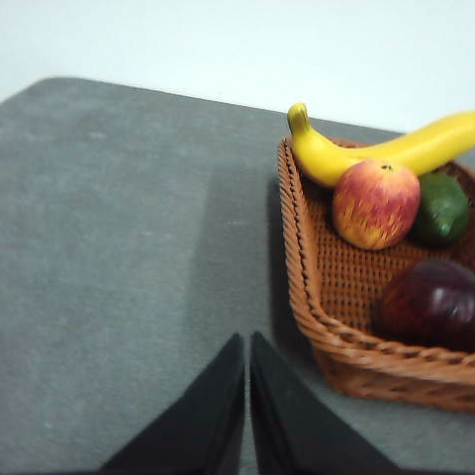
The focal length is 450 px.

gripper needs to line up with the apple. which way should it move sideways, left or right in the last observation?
right

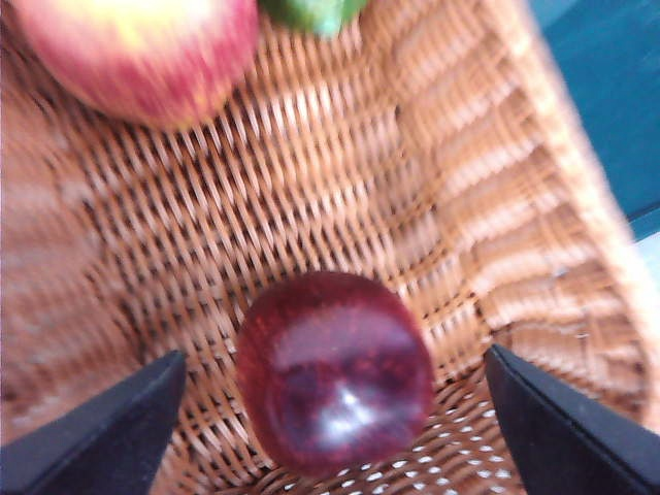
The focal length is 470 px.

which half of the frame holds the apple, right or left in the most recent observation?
left

